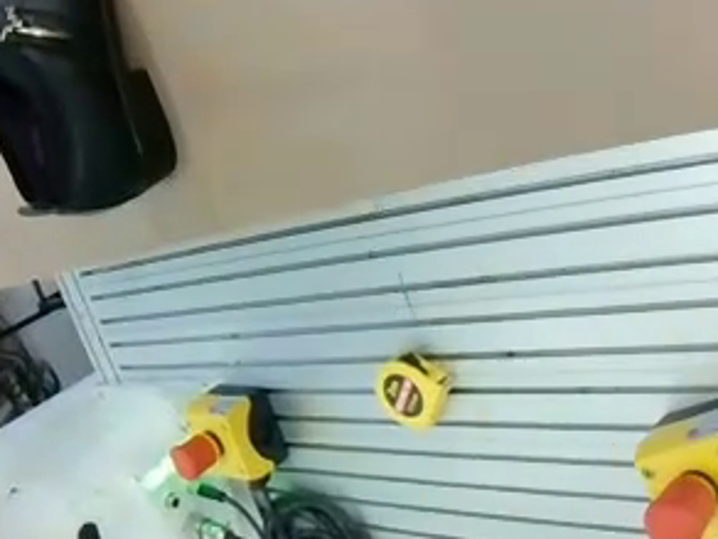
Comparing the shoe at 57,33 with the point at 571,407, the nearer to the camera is the shoe at 57,33.
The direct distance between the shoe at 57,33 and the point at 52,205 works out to 10.7 cm.
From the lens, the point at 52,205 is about 53.4 cm away.
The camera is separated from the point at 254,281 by 80.5 cm.
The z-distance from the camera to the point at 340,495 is 85.2 cm.
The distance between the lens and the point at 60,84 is 50.8 cm.
